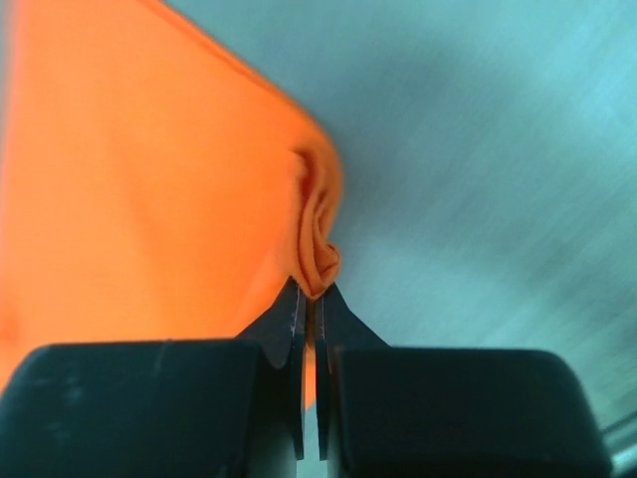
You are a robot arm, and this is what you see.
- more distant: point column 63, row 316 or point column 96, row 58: Point column 63, row 316
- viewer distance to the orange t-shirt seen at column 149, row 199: 243 mm
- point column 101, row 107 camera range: 227 mm
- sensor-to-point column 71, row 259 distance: 298 mm
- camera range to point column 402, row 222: 204 mm
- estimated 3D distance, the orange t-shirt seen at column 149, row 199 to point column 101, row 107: 60 mm
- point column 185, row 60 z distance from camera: 198 mm
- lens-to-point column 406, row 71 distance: 173 mm
